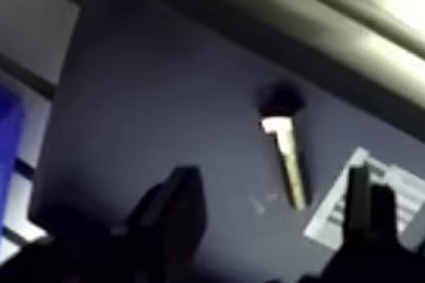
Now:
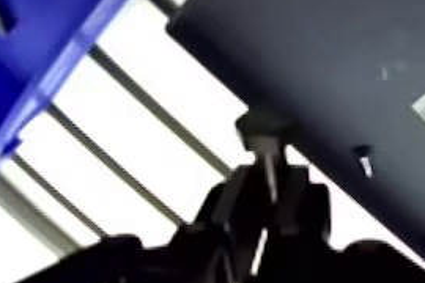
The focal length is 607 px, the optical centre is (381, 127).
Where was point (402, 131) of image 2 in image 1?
[303, 256]
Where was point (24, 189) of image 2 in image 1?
out of view
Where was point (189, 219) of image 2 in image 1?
out of view
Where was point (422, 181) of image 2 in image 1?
out of view
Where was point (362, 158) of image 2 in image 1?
out of view
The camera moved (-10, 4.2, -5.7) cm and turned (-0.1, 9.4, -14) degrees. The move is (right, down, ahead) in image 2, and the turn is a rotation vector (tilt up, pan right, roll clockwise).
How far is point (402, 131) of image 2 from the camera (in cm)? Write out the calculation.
Match in image 1: (303, 256)
Lens distortion: small
With the camera's turn undone = (303, 256) rotated by (0.1, -9.4, 14) degrees = (169, 224)
Parallax in x = 169 − 402 = -233 px
Pixels from centre = 169 − 381 = -212 px
Depth = (focal length × move right − pixels from centre × move ahead) / parallax = (607 × (-10) − (-212) × (-5.7)) / (-233) = (-6070 − 1208.4) / (-233) = -7278.4 / (-233) = 31.2 cm
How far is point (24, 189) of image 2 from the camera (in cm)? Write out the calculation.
Match in image 1: out of view, so can't triangulate
Depth by eye ≈ 34.0 cm
